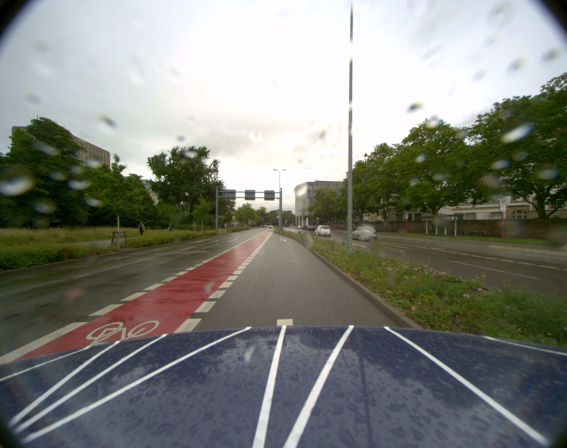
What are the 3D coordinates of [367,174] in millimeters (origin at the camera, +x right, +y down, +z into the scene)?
(16912, -10476, 40701)

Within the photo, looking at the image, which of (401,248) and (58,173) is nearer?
(401,248)

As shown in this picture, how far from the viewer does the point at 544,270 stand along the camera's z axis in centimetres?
755

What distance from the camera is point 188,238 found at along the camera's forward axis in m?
20.8

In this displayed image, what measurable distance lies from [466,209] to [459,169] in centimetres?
3730

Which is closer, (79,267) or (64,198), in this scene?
(79,267)

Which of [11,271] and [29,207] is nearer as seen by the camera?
[11,271]

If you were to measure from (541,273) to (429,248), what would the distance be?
7.98 metres

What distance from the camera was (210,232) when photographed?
92.1 ft

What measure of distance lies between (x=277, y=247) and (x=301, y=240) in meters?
3.28

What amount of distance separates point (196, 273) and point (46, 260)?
6.82 m

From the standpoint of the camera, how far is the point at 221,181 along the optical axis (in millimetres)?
43560

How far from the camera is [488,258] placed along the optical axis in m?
10.1

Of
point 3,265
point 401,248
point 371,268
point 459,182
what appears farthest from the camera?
point 459,182

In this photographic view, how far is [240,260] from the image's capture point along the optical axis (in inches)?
370

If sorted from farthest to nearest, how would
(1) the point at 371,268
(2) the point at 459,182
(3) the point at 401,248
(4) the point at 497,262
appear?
(2) the point at 459,182
(3) the point at 401,248
(4) the point at 497,262
(1) the point at 371,268

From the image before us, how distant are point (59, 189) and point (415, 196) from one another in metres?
40.5

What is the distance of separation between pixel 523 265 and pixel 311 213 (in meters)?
63.7

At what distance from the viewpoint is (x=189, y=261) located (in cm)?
969

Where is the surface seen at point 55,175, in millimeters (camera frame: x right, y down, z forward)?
(-20500, -4525, 17788)

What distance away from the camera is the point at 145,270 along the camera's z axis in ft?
25.8

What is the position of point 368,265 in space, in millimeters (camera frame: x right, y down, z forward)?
(2792, 1305, 6650)

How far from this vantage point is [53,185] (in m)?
17.5
